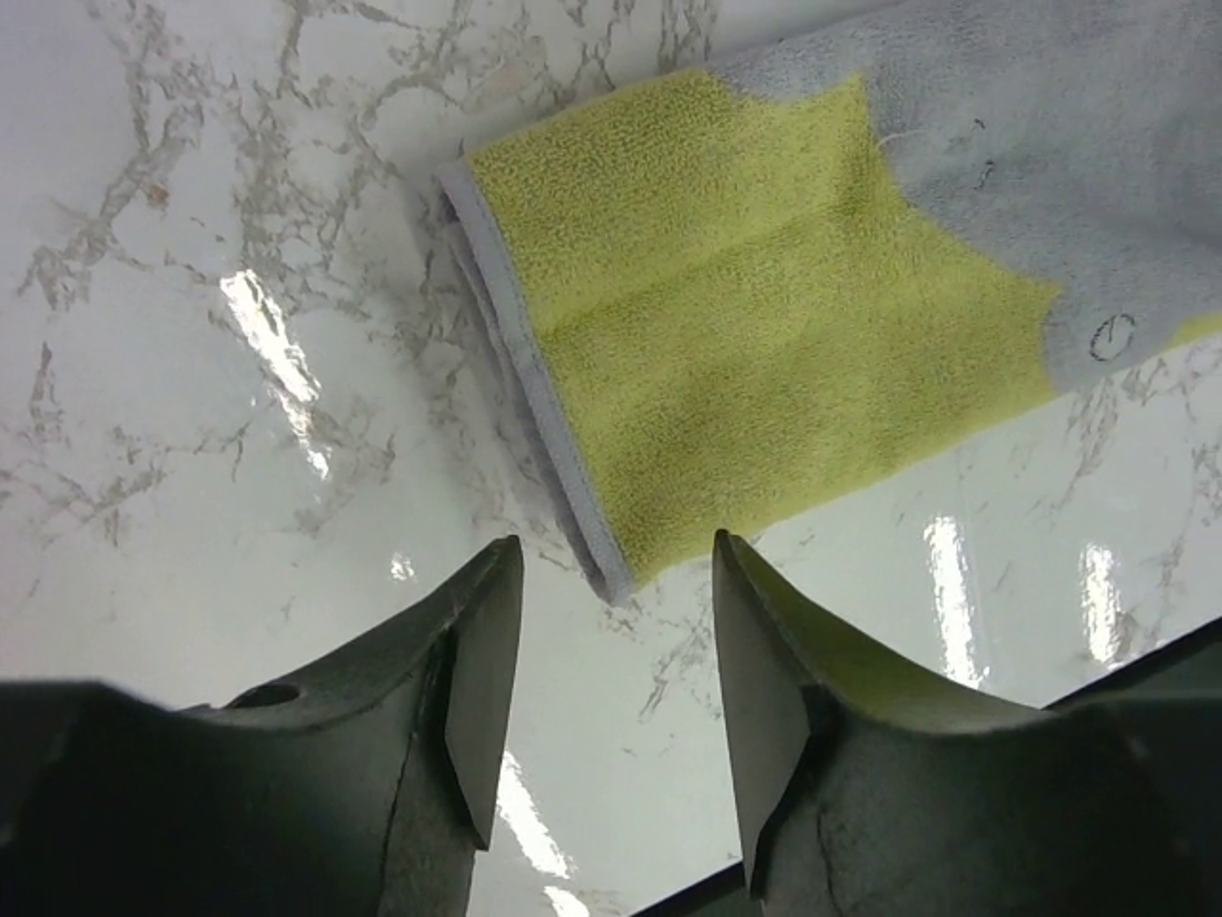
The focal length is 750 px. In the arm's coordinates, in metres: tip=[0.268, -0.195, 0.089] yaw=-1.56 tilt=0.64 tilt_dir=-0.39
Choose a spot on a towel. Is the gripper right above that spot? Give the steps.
Towel: at (770, 272)
Where the gripper would land: (558, 473)
Offset right in the image: about 0.062 m
Offset up in the image: about 0.051 m
Image right, in the arm's axes = (cos(yaw), sin(yaw)) = (cos(-1.56), sin(-1.56)) = (0.011, -1.000)
Image up, in the arm's axes = (-sin(yaw), cos(yaw)) = (1.000, 0.011)
Move = offset right * image right + offset up * image up = 0.062 * (0.011, -1.000) + 0.051 * (1.000, 0.011) = (0.052, -0.061) m
New position = tip + move = (0.268, -0.195) + (0.052, -0.061) = (0.320, -0.256) m
Length of the move = sqrt(0.052^2 + (-0.061)^2) = 0.080 m
Lined up (within 0.02 m)? 0.080 >= 0.02, so no
